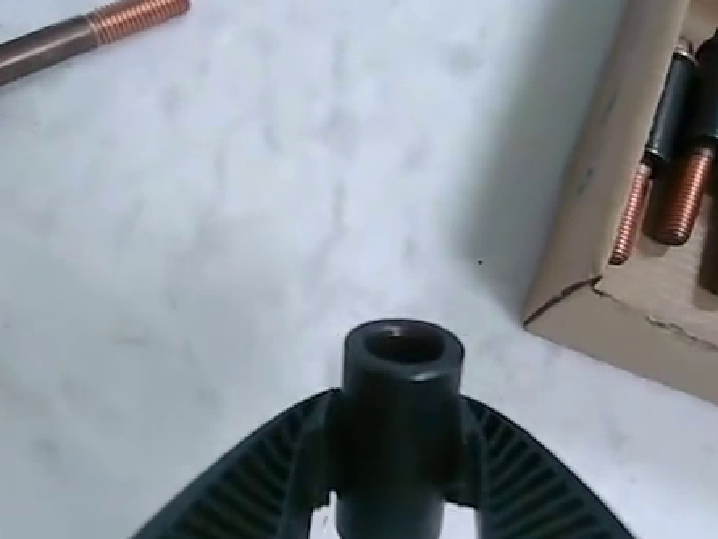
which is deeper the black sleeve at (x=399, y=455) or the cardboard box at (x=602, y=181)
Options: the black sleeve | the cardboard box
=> the cardboard box
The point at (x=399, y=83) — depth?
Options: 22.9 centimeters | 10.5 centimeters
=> 22.9 centimeters
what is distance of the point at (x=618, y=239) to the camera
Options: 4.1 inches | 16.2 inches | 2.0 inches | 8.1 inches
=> 8.1 inches
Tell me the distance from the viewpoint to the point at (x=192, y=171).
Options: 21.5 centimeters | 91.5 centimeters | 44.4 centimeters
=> 21.5 centimeters
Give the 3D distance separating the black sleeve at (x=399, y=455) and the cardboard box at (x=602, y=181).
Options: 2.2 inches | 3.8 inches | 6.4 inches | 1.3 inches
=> 3.8 inches
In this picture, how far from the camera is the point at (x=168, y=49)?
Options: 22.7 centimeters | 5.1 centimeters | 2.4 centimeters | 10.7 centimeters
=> 22.7 centimeters
